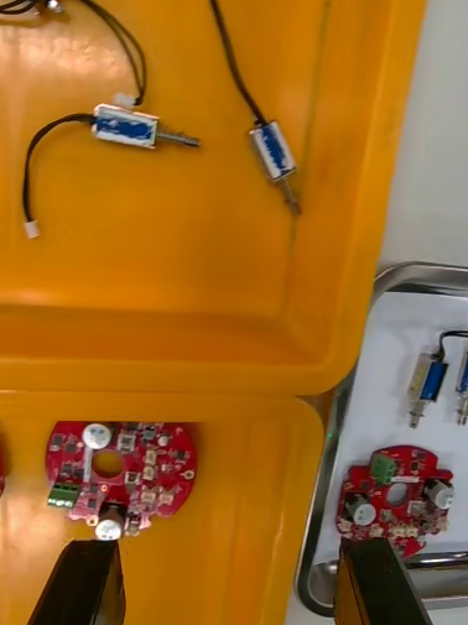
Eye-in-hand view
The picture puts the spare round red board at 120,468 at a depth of 29.6 centimeters.
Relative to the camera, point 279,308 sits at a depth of 29.5 centimeters.
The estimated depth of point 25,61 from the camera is 23.3 centimeters.
